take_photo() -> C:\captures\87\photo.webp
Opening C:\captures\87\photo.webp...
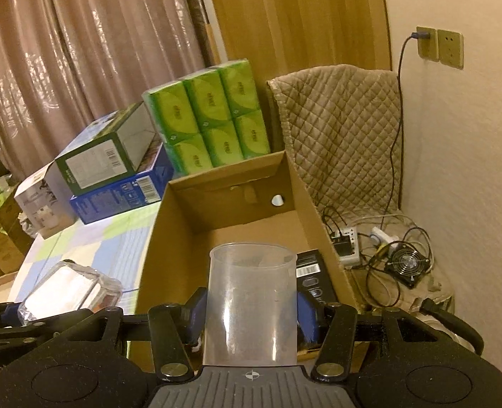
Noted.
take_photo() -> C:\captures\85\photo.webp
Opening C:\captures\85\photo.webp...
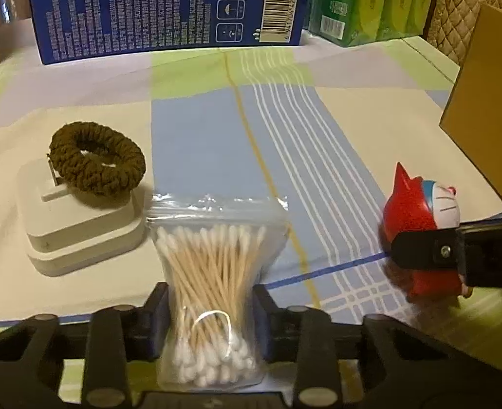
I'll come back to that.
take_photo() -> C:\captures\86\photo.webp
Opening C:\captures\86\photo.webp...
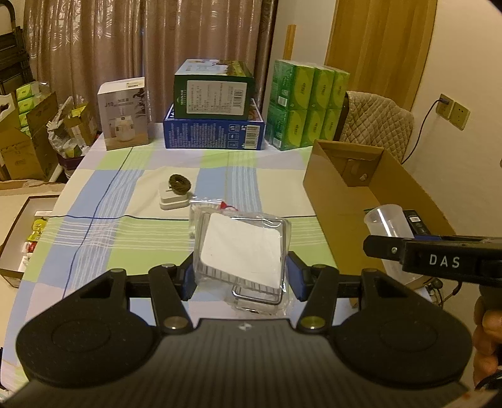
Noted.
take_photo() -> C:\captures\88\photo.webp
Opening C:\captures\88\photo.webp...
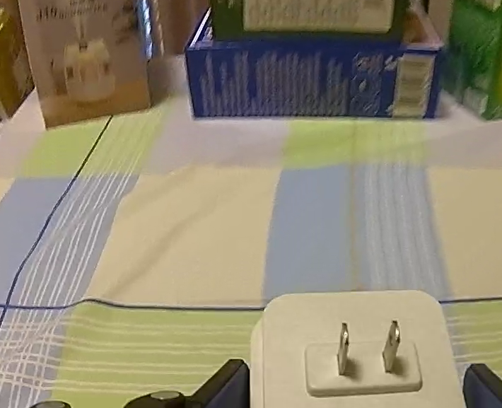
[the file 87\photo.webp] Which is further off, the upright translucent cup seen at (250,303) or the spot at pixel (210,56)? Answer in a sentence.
Comparing the upright translucent cup seen at (250,303) with the spot at pixel (210,56), the object at greater depth is the spot at pixel (210,56).
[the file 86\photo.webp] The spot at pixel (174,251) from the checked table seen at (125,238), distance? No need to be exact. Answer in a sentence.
In the real scene, the spot at pixel (174,251) and the checked table seen at (125,238) are separated by 4 inches, point to point.
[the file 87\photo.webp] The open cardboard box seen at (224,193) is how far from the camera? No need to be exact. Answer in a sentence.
The open cardboard box seen at (224,193) sits 18 inches from the camera.
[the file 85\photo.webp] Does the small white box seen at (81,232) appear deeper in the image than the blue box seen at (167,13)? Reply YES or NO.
NO.
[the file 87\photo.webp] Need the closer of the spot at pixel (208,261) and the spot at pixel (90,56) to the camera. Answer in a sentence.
When the spot at pixel (208,261) and the spot at pixel (90,56) are compared by distance to the camera, the closer is the spot at pixel (208,261).
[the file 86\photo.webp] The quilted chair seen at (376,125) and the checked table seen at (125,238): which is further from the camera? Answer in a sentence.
When the quilted chair seen at (376,125) and the checked table seen at (125,238) are compared by camera distance, the farther is the quilted chair.
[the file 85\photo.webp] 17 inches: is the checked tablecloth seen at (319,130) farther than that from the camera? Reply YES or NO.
NO.
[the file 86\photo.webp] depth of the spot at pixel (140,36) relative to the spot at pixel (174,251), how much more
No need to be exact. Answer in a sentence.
Seen from the camera, the spot at pixel (140,36) lies further off than the spot at pixel (174,251) by about 28 inches.
